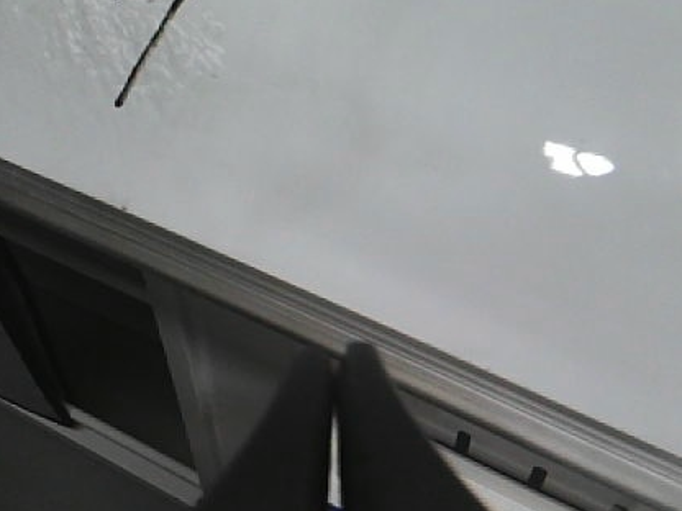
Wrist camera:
**Question:** Where along the depth axis is the point at (436,452), counting from the camera?
A: 21 centimeters
B: 9 centimeters
C: 14 centimeters
**Answer:** B

**Question:** Where along the depth axis is the point at (635,23), counting from the camera?
A: 6 centimeters
B: 9 centimeters
C: 26 centimeters
D: 16 centimeters
**Answer:** C

**Question:** Where along the depth axis is the point at (558,230), counting from the camera?
A: 13 centimeters
B: 28 centimeters
**Answer:** B

